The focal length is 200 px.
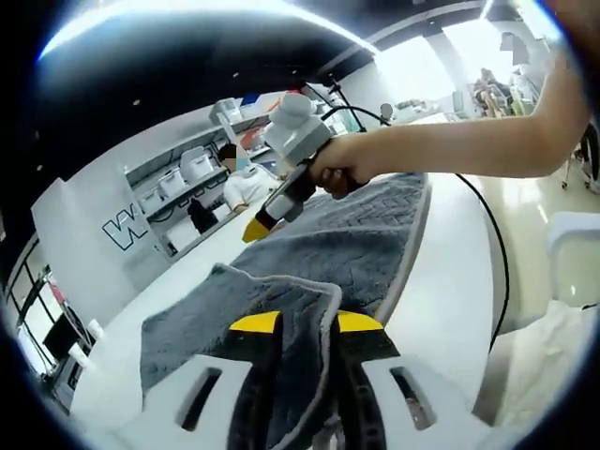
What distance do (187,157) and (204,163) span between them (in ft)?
0.739

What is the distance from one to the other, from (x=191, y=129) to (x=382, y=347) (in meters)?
3.382

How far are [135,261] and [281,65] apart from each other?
393.8cm

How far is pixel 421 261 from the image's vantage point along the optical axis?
166 mm

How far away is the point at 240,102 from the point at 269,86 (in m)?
0.690

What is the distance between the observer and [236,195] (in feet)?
5.061

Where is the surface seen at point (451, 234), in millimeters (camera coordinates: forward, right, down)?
(169, 155, 10)

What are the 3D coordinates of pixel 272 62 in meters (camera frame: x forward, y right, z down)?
(2.595, -0.557, -2.832)

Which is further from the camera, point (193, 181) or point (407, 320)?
point (193, 181)

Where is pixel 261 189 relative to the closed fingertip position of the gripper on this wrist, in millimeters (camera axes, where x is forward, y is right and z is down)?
(1458, -348, -336)

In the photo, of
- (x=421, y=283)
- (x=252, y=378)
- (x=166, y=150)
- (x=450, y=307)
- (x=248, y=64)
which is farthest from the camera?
(x=248, y=64)

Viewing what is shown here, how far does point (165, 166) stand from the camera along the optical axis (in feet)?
7.119

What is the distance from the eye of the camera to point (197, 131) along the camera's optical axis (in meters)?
2.561

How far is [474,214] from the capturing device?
0.168 meters

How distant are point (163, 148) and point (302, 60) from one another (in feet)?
10.014

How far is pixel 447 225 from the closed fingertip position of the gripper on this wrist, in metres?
0.182

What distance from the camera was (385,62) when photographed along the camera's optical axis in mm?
3467

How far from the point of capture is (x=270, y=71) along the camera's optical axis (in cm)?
285.1

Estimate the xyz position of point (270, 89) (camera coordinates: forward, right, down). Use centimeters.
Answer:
(343.9, -70.6, -282.7)

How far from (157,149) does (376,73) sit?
5116mm

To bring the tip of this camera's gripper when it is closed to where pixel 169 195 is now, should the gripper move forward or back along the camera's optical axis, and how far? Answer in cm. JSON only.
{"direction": "forward", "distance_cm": 164.8}

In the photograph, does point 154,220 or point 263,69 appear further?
point 263,69

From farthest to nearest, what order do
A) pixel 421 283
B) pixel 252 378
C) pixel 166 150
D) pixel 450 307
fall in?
1. pixel 166 150
2. pixel 421 283
3. pixel 450 307
4. pixel 252 378

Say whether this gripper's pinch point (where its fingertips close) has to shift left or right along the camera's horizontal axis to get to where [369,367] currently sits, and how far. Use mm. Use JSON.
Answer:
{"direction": "right", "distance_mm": 27}

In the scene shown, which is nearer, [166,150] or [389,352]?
[389,352]

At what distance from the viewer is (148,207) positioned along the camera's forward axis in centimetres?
171.5

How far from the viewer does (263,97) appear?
3.523 m
